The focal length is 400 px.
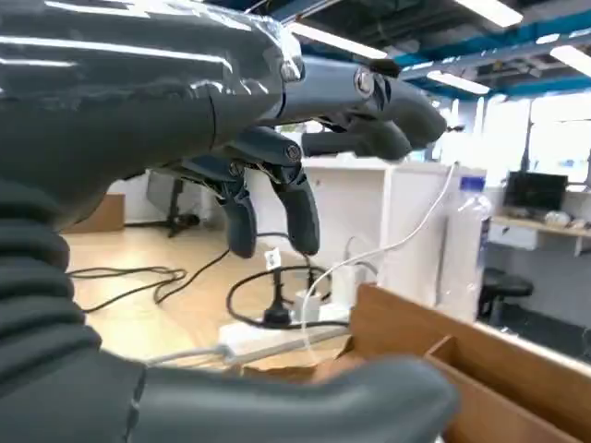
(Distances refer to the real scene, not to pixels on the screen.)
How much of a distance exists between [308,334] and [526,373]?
1.010 feet

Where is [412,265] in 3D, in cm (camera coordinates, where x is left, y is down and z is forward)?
(-15.7, 5.9, 51.8)

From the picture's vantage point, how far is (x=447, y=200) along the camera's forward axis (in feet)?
1.707

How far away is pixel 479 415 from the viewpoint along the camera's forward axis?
0.187 metres

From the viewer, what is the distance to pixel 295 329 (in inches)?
19.03

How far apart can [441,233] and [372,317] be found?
11.06 inches

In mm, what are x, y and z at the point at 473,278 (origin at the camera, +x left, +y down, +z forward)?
(-236, 76, 503)

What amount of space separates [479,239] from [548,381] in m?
0.339

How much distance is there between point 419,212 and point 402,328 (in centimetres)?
27.5

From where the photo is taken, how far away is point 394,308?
27.3 centimetres

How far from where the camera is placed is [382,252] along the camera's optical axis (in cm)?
50.1

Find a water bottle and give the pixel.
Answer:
(468, 240)

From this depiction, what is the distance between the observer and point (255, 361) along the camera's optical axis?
1.473 feet

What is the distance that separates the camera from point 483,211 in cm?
49.5

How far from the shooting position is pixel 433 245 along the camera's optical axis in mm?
527
